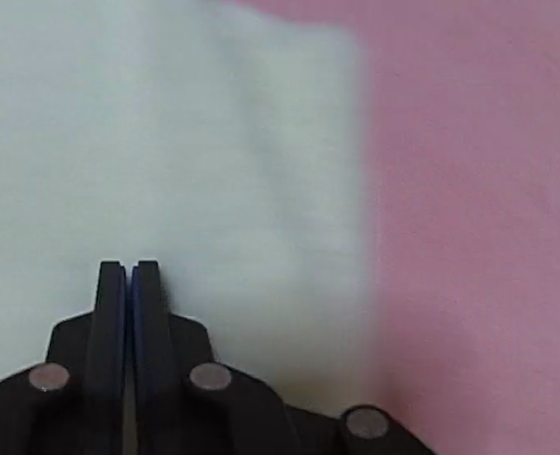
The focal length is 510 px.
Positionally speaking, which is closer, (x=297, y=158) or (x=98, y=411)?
(x=98, y=411)

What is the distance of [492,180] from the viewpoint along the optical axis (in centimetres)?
19.3

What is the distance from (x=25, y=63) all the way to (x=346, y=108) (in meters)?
0.11

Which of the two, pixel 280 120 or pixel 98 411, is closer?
pixel 98 411

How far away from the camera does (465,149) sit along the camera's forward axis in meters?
0.20

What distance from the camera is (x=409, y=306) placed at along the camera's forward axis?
15.6 centimetres

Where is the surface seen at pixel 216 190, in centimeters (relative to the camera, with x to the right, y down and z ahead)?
(-1.8, -1.0, 14.2)

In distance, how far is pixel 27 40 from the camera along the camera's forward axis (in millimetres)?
141

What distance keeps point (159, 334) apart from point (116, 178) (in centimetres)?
5.7

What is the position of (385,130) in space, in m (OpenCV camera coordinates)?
(0.040, -0.034, 0.184)

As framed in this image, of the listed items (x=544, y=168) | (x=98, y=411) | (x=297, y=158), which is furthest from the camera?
(x=544, y=168)

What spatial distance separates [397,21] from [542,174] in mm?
96

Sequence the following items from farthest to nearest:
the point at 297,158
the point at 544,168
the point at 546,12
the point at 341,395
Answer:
the point at 546,12 > the point at 544,168 > the point at 297,158 > the point at 341,395

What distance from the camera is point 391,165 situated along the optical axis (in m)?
0.18

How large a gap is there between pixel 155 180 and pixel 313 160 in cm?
5.1

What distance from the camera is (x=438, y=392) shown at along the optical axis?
151mm

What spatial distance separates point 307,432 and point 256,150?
92 mm

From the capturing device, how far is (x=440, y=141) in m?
0.19

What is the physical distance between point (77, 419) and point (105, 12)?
13.3 cm

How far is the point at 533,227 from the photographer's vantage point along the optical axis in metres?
0.19

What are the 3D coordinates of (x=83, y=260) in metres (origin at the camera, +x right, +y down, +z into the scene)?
(-0.049, 0.009, 0.123)

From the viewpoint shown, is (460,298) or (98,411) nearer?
(98,411)

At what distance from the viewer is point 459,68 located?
21.6cm
